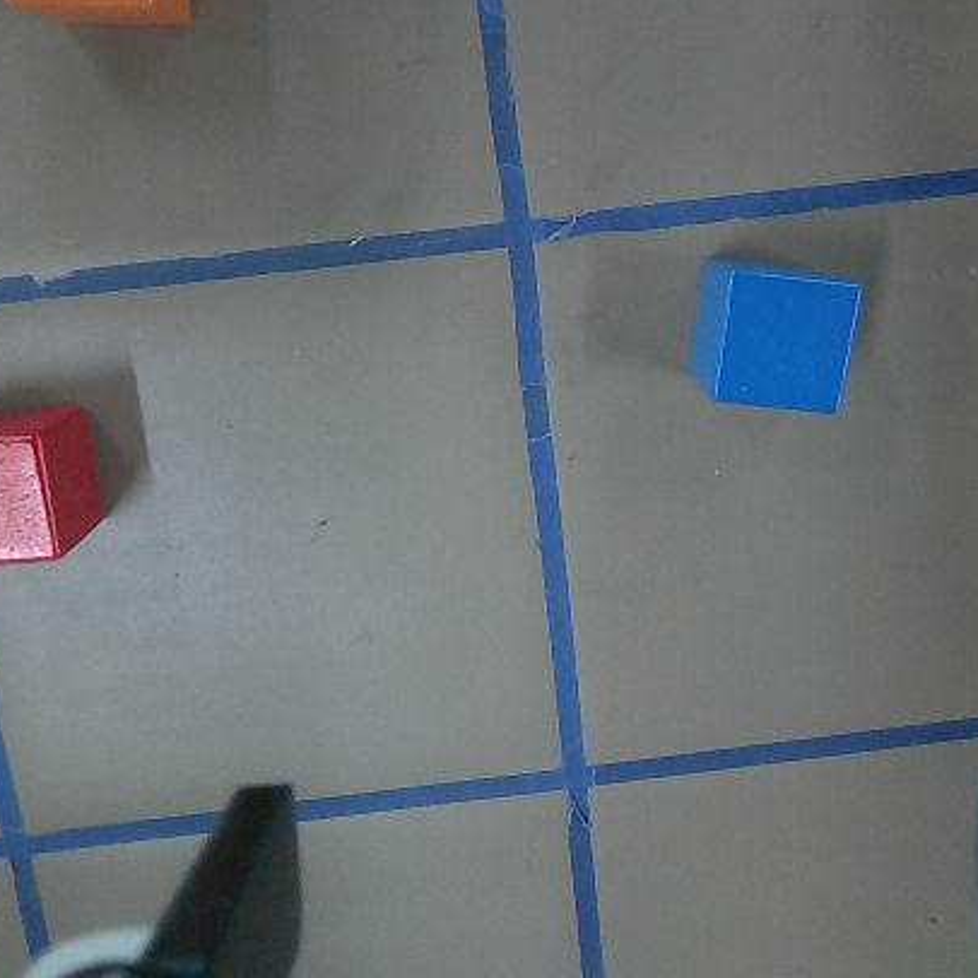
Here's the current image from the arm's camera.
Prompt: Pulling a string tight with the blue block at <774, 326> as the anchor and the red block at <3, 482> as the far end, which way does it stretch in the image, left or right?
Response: left

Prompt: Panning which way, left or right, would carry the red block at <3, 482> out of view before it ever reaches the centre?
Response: right

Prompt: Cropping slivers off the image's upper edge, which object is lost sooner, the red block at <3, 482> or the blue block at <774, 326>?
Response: the blue block

